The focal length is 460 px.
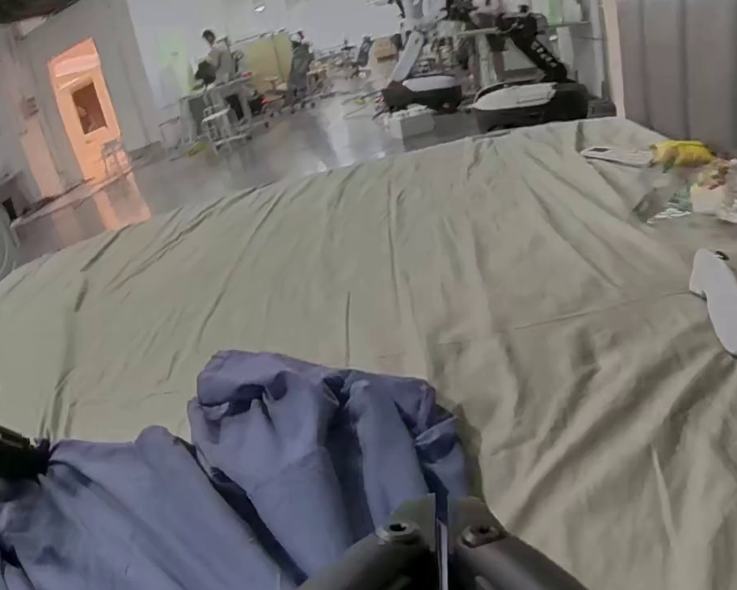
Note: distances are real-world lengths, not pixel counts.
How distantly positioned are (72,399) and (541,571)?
0.612 meters

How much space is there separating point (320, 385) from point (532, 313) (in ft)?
0.730

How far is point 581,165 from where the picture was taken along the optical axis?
749 millimetres

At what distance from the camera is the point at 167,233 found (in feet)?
3.285

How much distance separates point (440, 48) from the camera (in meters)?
3.911

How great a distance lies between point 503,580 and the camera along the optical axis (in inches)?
2.67

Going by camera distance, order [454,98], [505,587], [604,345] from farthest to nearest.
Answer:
[454,98] > [604,345] > [505,587]

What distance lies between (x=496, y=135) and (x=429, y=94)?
2.957 m

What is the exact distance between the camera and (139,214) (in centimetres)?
371.2

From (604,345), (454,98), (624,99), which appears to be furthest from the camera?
(454,98)

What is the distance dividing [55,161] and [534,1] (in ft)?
23.904

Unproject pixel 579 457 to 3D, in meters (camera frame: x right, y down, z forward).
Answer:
(0.147, 0.116, 0.288)

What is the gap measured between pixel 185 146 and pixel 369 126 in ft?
10.544

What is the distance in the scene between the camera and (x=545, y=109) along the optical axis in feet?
7.791

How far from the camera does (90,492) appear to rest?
1.194 ft

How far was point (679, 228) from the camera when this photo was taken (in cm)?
49.5

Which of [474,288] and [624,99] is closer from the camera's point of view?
[474,288]

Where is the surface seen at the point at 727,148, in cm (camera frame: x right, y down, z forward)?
(60.8, -26.4, 59.8)

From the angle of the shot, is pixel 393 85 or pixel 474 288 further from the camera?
pixel 393 85

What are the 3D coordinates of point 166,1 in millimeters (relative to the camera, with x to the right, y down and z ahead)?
(-3359, -4571, 5941)

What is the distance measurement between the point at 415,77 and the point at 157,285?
370.2 centimetres

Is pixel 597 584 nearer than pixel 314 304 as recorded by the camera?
Yes

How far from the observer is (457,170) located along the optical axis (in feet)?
2.855
